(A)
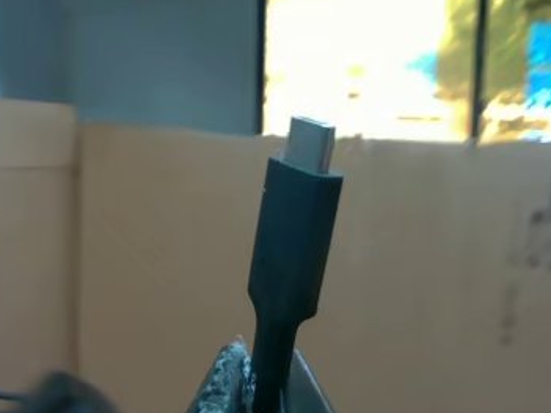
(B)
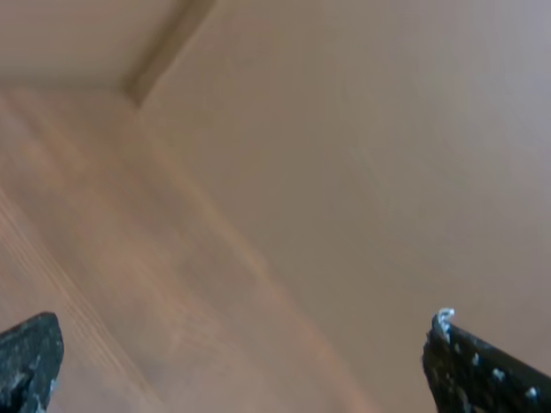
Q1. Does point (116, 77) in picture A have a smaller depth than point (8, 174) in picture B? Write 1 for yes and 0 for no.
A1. 0

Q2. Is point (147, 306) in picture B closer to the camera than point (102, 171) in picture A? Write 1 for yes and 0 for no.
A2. 1

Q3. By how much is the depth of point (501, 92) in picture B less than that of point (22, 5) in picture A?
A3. 121.9 in

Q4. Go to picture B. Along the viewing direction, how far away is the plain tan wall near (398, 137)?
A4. 24.7 in

